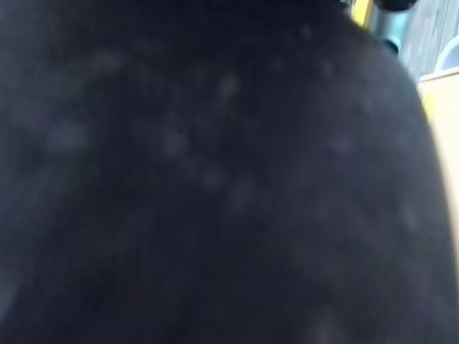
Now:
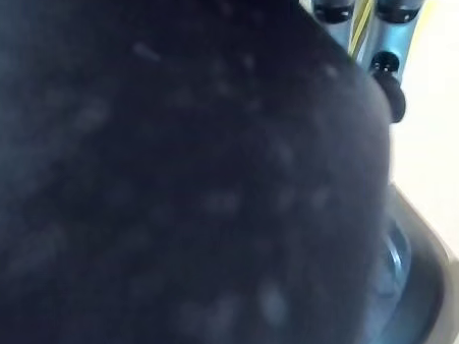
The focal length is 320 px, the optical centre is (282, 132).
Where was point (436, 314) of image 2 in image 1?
out of view
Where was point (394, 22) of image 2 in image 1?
on the gripper
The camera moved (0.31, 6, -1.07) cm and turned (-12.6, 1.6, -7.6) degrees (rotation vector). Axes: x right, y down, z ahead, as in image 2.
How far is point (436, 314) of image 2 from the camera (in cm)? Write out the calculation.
Same point in image 1: out of view, so can't triangulate
Depth ~ 25.6 cm
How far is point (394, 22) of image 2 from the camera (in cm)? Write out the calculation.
Same point in image 1: it moves with the camera, so can't triangulate
Depth ~ 10.3 cm
